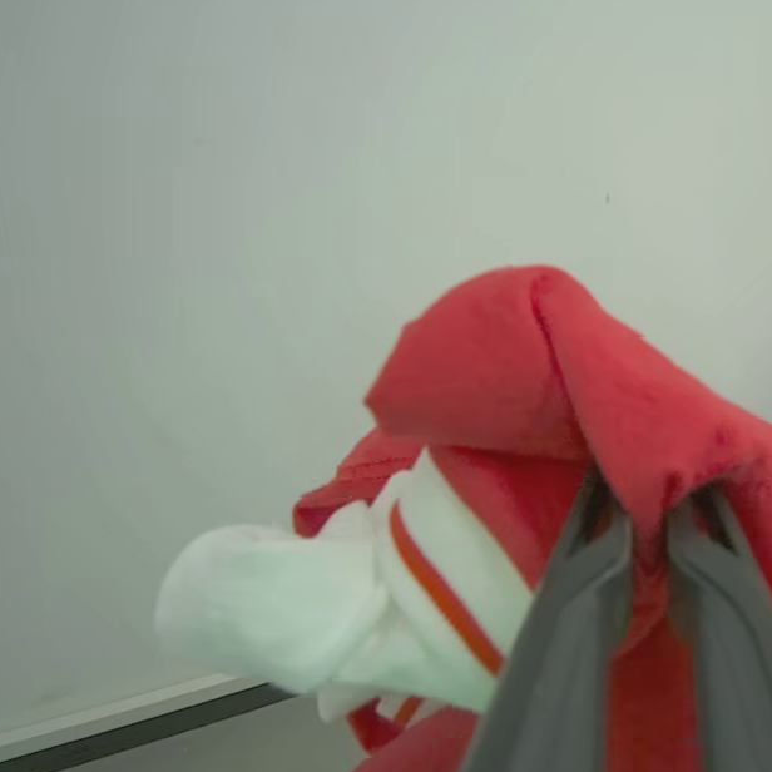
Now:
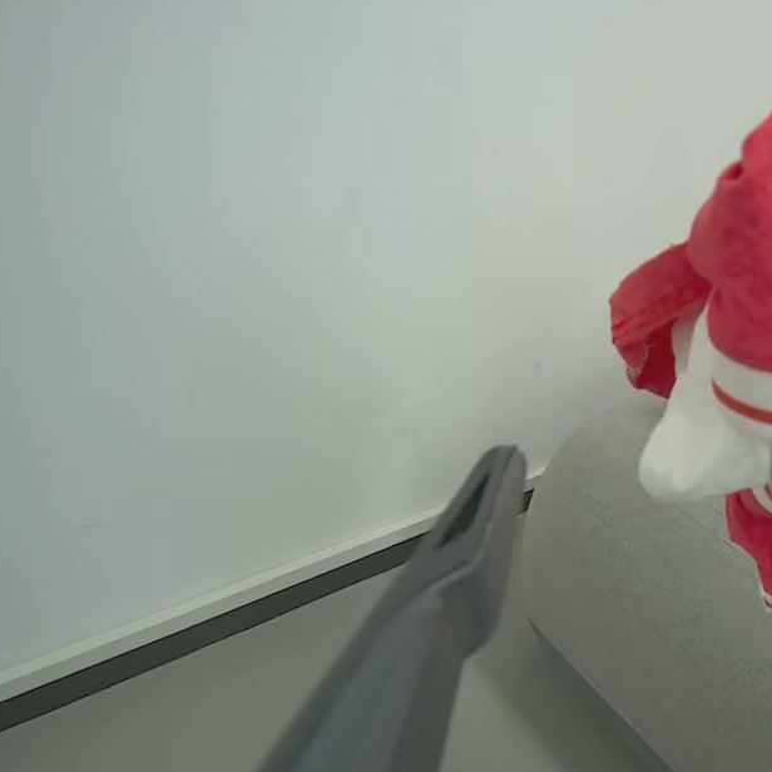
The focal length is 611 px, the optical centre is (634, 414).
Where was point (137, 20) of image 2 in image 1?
[391, 152]
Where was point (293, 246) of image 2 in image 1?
hidden
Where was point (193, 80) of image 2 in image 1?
[426, 197]
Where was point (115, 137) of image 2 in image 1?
[364, 241]
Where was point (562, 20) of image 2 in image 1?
[721, 137]
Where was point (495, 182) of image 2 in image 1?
[650, 274]
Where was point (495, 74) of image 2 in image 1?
[660, 184]
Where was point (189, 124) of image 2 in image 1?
[418, 231]
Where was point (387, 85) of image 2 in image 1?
[572, 197]
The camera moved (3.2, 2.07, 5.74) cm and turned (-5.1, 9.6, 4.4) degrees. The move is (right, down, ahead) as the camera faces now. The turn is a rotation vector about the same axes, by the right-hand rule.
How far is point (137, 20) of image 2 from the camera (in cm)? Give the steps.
Same point in image 1: (391, 152)
Lens distortion: too large to triangulate
Estimated depth ~ 39.2 cm
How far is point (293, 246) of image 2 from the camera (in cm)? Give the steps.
Same point in image 1: hidden, so can't triangulate
Estimated depth ~ 53.5 cm
